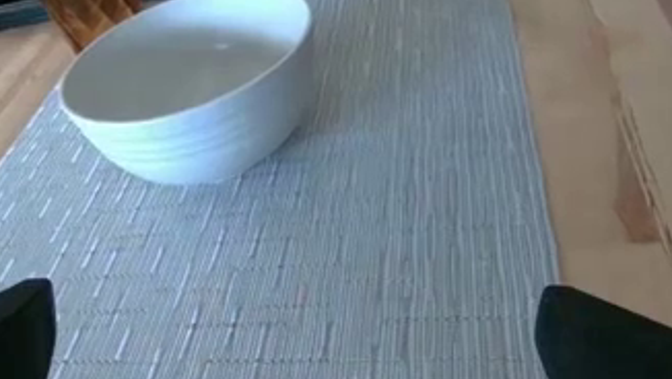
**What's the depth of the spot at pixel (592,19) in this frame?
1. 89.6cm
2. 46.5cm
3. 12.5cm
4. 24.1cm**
2.

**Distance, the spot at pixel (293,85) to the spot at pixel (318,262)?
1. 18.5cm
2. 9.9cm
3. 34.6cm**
2.

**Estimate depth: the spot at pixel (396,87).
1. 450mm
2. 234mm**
1.

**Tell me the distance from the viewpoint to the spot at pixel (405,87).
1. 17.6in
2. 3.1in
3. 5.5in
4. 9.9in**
1.

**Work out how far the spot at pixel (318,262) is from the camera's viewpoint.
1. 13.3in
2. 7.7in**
1.

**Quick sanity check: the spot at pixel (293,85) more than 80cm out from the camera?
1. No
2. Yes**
1.

